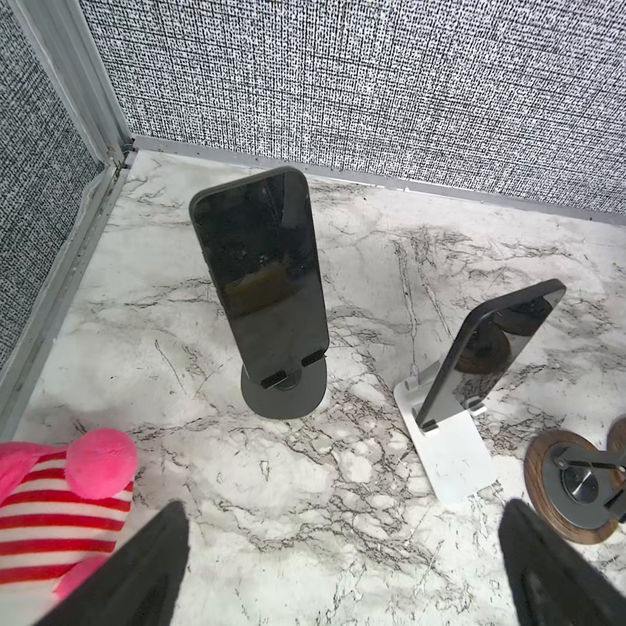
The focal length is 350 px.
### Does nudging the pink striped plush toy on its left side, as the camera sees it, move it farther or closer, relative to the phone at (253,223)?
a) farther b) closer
b

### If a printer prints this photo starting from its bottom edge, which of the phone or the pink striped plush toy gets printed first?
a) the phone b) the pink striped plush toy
b

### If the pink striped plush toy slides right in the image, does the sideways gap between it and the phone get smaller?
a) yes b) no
a

